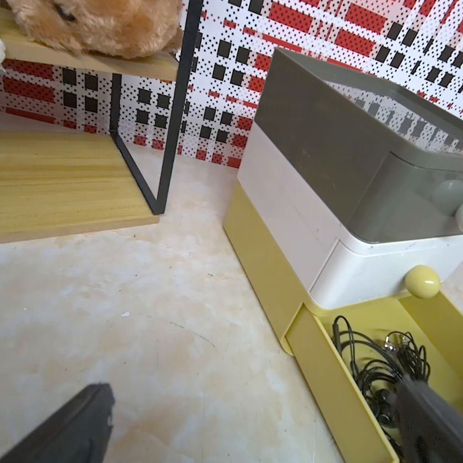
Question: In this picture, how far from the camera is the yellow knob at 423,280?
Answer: Approximately 0.274 m.

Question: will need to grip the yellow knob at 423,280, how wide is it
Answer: Around 0.029 m across.

